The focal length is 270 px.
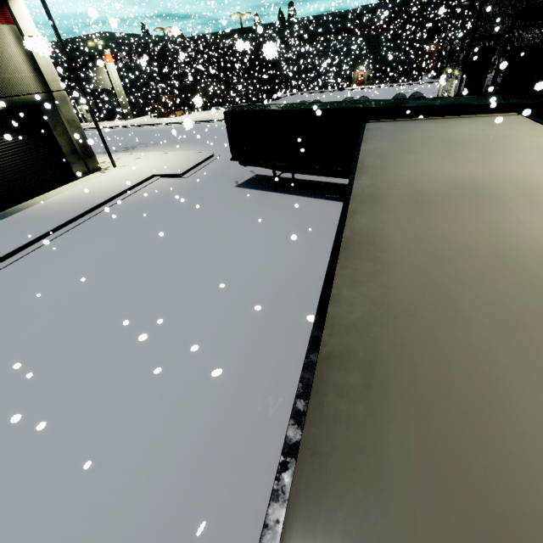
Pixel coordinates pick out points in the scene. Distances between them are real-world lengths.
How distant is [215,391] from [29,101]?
2013cm

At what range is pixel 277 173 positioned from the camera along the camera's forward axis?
16.1 metres

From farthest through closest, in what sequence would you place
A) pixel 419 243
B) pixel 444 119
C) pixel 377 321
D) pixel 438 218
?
pixel 444 119
pixel 438 218
pixel 419 243
pixel 377 321

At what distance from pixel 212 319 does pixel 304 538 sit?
21.5 feet

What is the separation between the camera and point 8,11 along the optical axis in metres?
14.2

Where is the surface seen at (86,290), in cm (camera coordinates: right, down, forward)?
(-594, 61, 870)

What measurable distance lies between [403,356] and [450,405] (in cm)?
25

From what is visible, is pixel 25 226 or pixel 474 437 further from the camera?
pixel 25 226

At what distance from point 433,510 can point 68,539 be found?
5.60 m

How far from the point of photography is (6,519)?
13.7 feet

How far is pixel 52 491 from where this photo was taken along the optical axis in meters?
4.42

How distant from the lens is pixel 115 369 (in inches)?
244

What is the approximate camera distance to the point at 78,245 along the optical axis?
11.2 metres

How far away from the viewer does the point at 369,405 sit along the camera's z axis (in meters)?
1.11

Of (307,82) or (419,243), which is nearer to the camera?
(419,243)

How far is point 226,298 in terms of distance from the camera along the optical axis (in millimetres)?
7750

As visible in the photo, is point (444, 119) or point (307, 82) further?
point (307, 82)

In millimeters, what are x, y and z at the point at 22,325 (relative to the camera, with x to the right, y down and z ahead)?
(-7047, 1525, 7684)

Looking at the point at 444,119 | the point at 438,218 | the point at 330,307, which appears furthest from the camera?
the point at 444,119

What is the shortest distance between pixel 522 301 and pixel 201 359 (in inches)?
230

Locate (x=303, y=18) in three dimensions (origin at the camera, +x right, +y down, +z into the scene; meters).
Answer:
(5.57, -44.37, 47.56)

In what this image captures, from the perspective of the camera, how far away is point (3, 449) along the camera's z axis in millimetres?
5020

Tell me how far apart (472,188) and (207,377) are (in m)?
5.52
